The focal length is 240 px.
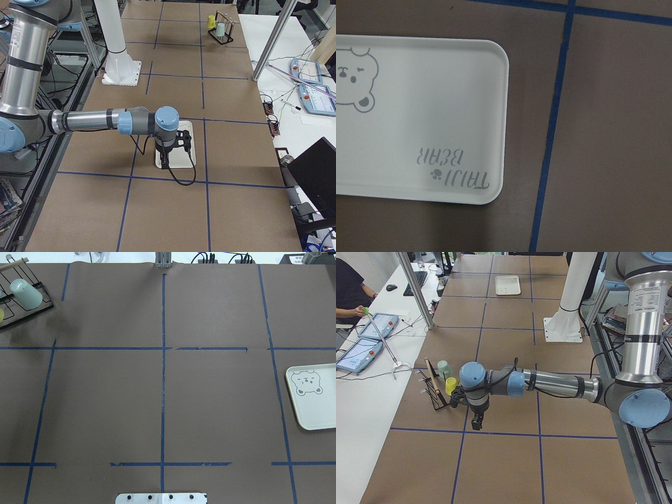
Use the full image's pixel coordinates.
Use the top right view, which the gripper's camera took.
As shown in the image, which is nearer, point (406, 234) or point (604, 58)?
point (604, 58)

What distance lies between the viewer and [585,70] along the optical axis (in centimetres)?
32.8

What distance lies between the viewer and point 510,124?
0.337 m

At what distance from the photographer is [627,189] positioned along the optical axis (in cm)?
33.7

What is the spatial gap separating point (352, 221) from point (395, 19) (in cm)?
29.8

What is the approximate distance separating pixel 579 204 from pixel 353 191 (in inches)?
12.71

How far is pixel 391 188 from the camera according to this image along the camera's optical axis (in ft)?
1.141

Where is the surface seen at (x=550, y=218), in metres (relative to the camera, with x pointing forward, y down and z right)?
(0.345, 0.132, 0.065)

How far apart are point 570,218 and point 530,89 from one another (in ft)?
0.623

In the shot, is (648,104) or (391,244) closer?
(648,104)

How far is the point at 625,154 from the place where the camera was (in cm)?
33.4

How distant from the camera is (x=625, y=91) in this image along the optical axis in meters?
0.328

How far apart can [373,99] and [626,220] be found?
0.394 meters

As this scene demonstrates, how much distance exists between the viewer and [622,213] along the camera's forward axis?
0.340 m

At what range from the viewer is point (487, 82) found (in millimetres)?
332

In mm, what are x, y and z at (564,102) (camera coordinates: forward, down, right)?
(332, -30, 82)
